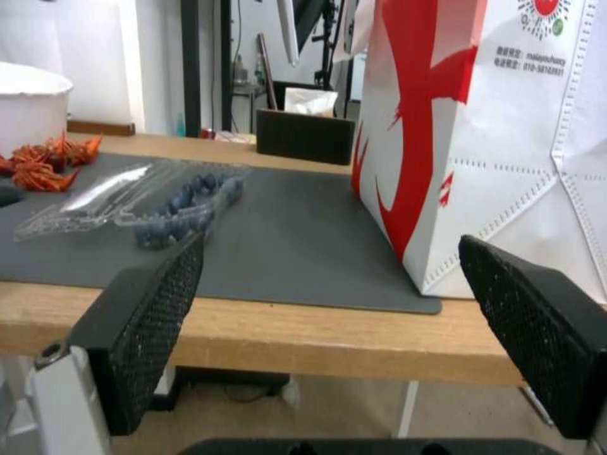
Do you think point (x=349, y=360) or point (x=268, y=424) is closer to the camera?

point (x=349, y=360)

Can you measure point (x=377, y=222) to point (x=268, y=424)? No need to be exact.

~90cm

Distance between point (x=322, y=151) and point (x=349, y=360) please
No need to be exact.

~53cm

